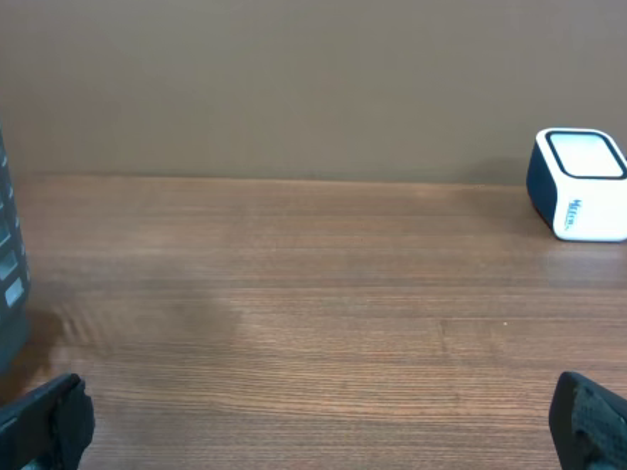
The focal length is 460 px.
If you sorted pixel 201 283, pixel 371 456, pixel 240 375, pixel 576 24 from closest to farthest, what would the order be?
pixel 371 456
pixel 240 375
pixel 201 283
pixel 576 24

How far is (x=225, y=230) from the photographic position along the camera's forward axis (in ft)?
1.655

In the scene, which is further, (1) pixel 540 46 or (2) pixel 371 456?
(1) pixel 540 46

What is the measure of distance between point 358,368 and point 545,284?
0.672 feet

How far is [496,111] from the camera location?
0.576 meters

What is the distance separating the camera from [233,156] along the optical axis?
635 mm

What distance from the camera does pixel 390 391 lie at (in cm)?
31.3

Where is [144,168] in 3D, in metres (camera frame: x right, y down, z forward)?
(-0.238, -0.094, 0.653)

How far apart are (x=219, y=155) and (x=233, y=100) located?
0.264 ft

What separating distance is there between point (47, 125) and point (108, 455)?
0.514m

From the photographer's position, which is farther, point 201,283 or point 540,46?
point 540,46

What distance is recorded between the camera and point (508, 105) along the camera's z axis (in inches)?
22.50

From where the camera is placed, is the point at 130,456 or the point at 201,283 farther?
the point at 201,283

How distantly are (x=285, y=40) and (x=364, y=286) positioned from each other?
12.70 inches

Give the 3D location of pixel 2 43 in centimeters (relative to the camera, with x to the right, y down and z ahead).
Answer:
(-39.1, -24.1, 58.1)

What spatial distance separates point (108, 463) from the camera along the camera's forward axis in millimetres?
268

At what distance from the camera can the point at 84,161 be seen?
0.653m

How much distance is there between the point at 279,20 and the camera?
1.786 ft

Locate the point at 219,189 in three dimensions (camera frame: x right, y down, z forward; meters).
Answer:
(-0.120, -0.059, 0.597)

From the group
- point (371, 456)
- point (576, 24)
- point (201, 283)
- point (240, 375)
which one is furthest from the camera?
point (576, 24)

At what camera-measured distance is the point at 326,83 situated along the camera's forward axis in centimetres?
57.6

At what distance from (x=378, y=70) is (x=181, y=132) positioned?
0.272m

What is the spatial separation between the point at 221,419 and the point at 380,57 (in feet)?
1.461
